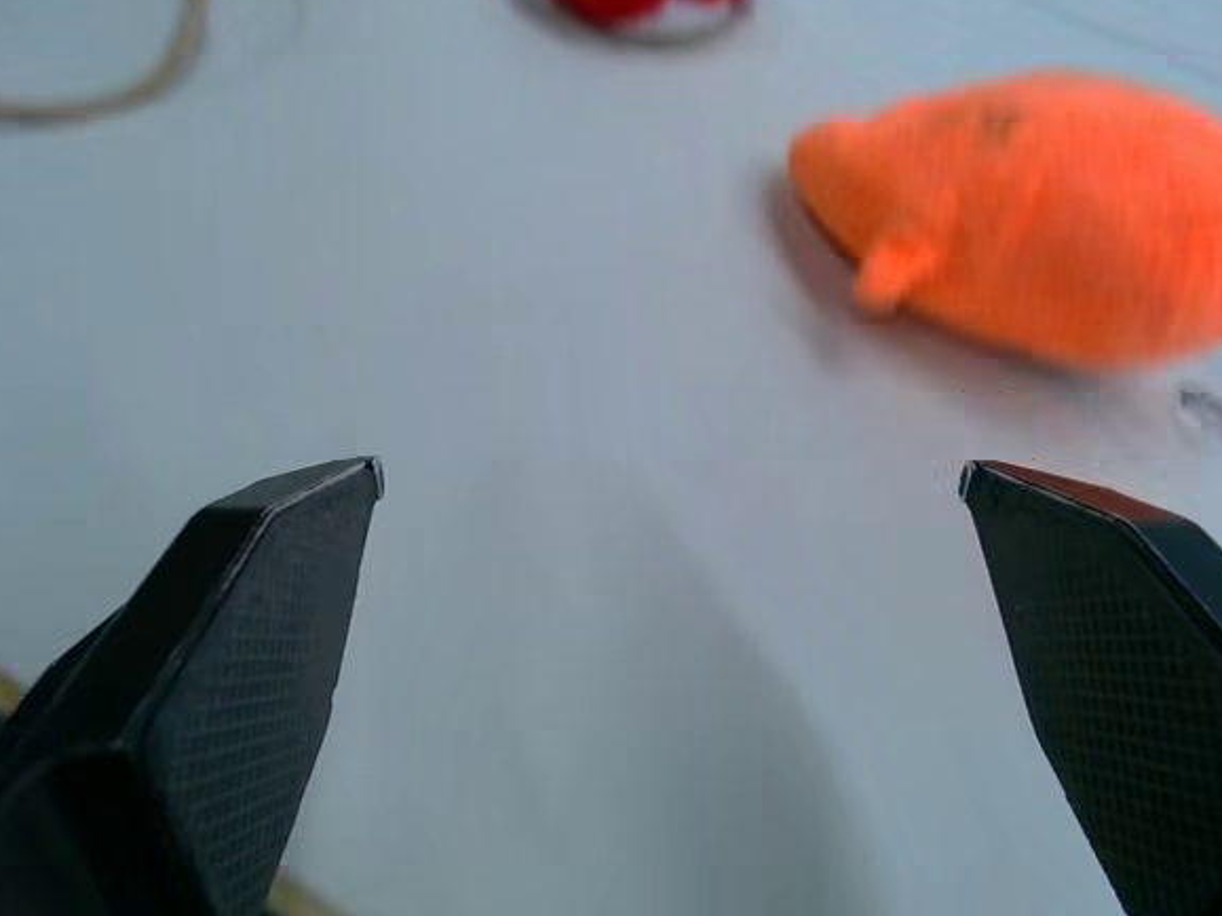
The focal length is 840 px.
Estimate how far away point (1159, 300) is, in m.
0.159
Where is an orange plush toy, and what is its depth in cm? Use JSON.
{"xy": [1075, 220], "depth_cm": 16.2}
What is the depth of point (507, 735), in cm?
12.8
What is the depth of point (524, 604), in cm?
14.2
